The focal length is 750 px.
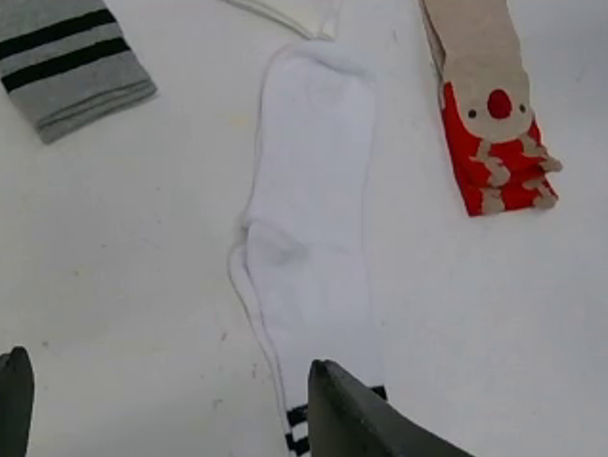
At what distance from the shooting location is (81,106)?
0.414m

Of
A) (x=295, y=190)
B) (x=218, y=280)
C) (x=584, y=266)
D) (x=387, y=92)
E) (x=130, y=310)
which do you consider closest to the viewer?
(x=130, y=310)

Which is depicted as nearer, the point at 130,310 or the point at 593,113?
the point at 130,310

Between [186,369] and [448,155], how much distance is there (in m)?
0.254

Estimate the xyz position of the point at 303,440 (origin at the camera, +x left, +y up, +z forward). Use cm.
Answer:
(0.1, -12.4, 43.3)

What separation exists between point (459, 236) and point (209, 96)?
20.2cm

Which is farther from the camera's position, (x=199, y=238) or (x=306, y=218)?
(x=306, y=218)

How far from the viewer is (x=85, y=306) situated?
398 millimetres

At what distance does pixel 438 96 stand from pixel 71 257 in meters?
0.297

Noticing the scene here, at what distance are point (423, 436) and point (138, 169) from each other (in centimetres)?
35.6

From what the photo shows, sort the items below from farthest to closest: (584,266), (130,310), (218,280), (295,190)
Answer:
(584,266)
(295,190)
(218,280)
(130,310)

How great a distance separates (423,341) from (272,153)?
158 millimetres

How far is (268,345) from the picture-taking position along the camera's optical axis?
0.447 m

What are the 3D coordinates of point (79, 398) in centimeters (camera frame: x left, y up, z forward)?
(12.0, -9.1, 38.3)

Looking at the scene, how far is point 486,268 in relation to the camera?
1.795 feet

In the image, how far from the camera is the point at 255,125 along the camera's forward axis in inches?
18.97

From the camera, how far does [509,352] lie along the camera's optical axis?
1.768ft

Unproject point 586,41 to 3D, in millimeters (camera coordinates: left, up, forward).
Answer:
(-228, 152, 663)

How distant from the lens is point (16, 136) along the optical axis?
40.3 centimetres

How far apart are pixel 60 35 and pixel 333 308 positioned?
0.231m

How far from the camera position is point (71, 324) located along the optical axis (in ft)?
1.286

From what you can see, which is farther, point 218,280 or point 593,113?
point 593,113

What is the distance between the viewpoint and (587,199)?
61.7cm
